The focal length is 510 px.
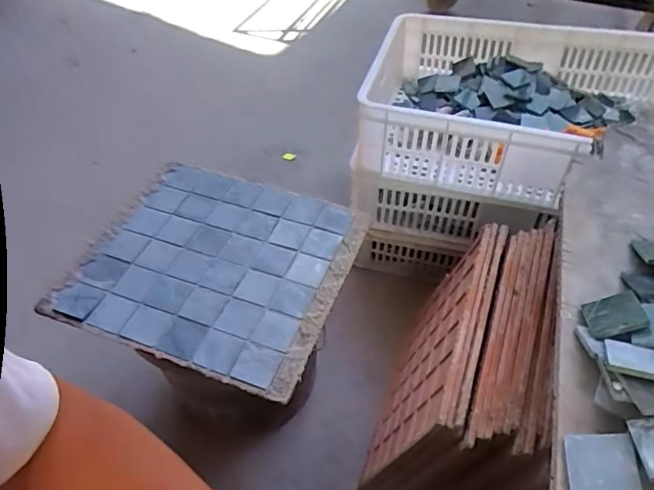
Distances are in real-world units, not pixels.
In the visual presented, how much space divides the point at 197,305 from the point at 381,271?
0.565 meters

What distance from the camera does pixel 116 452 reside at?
0.355m

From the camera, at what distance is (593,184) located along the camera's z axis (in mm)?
632

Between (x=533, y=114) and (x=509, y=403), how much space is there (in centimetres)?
59.0

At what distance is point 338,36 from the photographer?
3.907 feet

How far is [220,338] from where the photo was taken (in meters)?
0.642

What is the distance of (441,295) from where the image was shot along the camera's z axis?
900mm

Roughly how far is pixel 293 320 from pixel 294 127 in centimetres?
98.8

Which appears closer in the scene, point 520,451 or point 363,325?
point 520,451

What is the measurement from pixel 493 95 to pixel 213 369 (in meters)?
0.740

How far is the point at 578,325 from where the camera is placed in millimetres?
509

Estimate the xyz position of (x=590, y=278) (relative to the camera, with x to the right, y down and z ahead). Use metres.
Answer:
(0.285, 0.036, 0.553)

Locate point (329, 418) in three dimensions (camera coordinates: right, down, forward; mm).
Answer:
(5, 330, 972)

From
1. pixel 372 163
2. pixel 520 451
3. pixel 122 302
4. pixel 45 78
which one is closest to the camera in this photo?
pixel 520 451

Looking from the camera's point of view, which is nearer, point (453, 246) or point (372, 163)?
point (372, 163)

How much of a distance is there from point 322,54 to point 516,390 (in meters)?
0.963

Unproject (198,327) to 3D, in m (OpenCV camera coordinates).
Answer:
(-0.163, 0.104, 0.649)

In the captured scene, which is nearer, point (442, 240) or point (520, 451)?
point (520, 451)

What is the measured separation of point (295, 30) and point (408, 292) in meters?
0.808

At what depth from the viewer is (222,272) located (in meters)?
0.706

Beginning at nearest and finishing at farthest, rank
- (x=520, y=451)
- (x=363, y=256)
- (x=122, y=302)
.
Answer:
(x=520, y=451) < (x=122, y=302) < (x=363, y=256)

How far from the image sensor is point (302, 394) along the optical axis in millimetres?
944

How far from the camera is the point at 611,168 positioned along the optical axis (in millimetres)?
656
